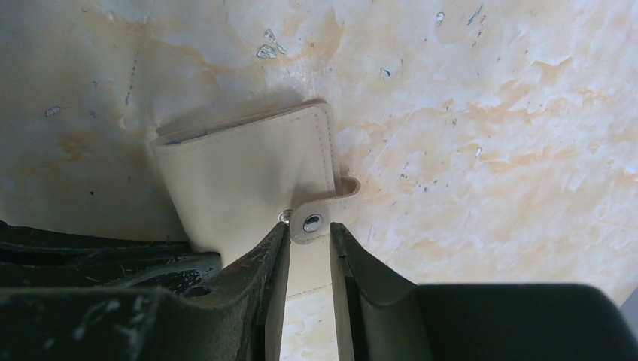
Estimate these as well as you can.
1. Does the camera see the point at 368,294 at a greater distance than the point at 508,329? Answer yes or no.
yes
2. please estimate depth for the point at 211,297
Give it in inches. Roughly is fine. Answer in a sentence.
From the viewpoint of this photo, the point at 211,297 is 3 in away.
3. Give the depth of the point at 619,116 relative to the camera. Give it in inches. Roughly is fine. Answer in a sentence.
The range from the camera to the point at 619,116 is 9 in.
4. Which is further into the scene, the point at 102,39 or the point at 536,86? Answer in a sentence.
In this photo, of the point at 102,39 and the point at 536,86, the more distant one is the point at 536,86.
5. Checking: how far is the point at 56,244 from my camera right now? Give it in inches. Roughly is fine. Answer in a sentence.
The point at 56,244 has a depth from the camera of 4 in.
